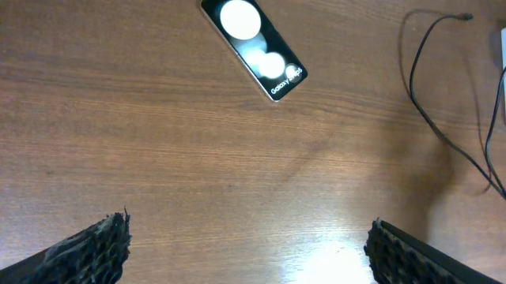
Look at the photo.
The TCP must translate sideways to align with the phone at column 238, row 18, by 2 centimeters to the left.
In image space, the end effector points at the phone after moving up.
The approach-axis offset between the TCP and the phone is 32 centimeters.
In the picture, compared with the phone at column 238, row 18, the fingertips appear lower.
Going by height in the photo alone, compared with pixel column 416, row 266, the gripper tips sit higher.
